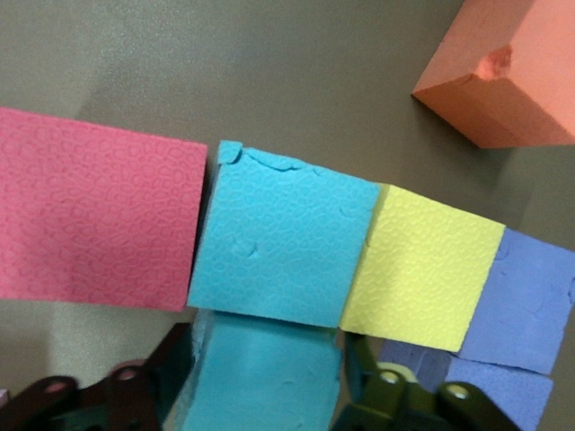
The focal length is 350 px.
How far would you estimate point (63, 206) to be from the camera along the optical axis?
108 millimetres

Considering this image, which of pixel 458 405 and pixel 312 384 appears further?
pixel 312 384

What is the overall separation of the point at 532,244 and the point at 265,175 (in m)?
0.128

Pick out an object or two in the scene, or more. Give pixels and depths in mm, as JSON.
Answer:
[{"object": "blue block", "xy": [283, 242], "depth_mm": 125}, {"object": "purple block", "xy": [529, 301], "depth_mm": 161}]

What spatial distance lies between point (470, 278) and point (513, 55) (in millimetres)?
91

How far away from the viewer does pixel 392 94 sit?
7.45 inches

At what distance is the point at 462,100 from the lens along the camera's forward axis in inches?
6.70

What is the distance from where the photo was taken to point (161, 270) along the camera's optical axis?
118mm

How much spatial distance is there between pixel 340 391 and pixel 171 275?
149 mm

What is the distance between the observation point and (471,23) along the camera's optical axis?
0.171 m

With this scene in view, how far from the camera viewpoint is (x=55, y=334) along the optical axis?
0.170 meters

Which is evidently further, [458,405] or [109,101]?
[109,101]

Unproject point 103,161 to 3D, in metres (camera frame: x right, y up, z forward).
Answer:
(-0.058, 0.018, 0.108)

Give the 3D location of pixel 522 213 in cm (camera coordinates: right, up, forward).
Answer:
(15.2, 0.4, 22.5)

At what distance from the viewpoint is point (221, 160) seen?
114 mm

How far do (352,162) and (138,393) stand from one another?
0.475 feet

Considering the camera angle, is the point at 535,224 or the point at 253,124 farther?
the point at 535,224

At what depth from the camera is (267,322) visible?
0.438 ft
